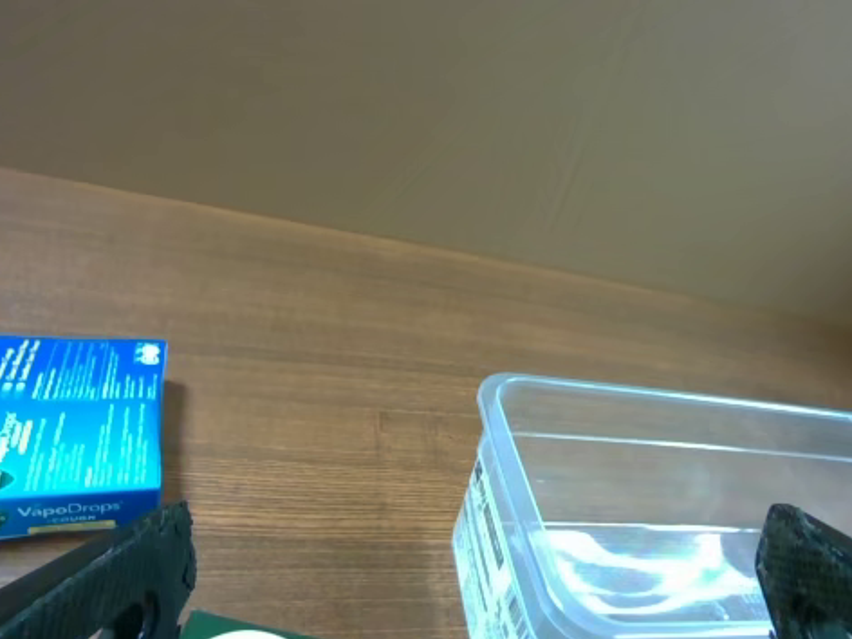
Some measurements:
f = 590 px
Judging by the camera view, is the container located at x=629, y=479 within 15 cm of the gripper's fingertips, straight-line? Answer in JSON. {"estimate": false}
Keeping the blue box located at x=51, y=461 fixed, does the gripper need to slide rightward to come in line with it? Answer in JSON. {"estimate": false}
